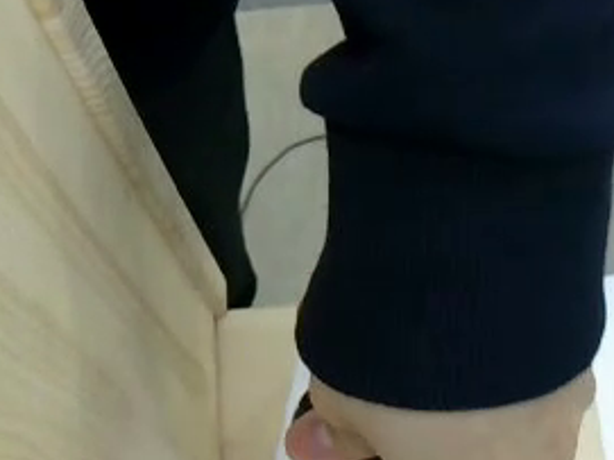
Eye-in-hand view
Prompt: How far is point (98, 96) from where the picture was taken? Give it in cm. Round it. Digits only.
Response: 26

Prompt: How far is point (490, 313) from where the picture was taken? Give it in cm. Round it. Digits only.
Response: 18

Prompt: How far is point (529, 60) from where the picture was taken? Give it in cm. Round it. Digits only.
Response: 16

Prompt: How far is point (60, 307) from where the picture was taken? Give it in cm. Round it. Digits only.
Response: 23

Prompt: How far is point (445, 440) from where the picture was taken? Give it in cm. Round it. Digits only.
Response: 20

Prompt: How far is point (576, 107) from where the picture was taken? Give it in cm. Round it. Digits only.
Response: 16

